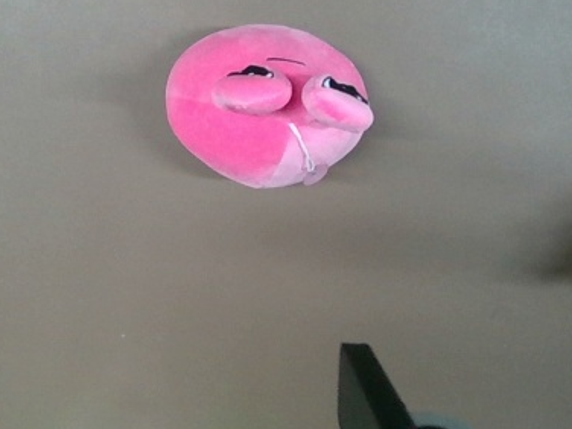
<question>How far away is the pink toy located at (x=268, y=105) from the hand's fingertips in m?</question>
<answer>0.30</answer>
